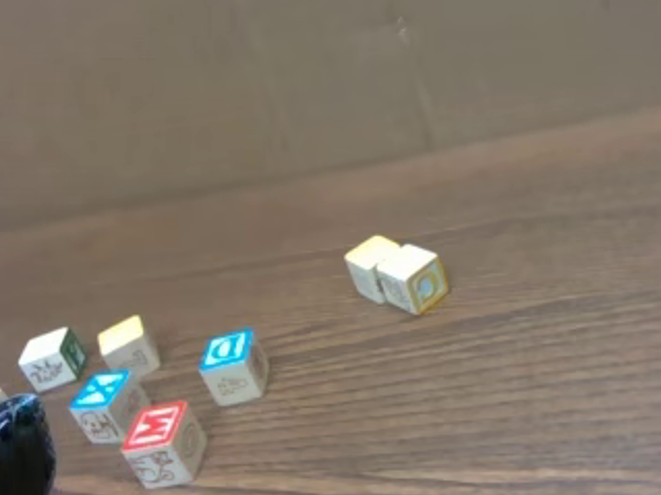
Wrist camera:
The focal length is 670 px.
<question>Does the yellow-faced cube at pixel (411, 274) surpass 3 inches in width?
A: No
B: Yes</question>
<answer>A</answer>
<question>Quick one: depth of the red-printed block at pixel (154, 429)?
A: 1.3 inches
B: 2.9 inches
C: 14.1 inches
D: 6.4 inches</question>
<answer>C</answer>
<question>From this vantage point, how far off is the yellow-faced cube at pixel (411, 274)?
A: 16.3 inches
B: 7.8 inches
C: 5.3 inches
D: 11.2 inches</question>
<answer>A</answer>
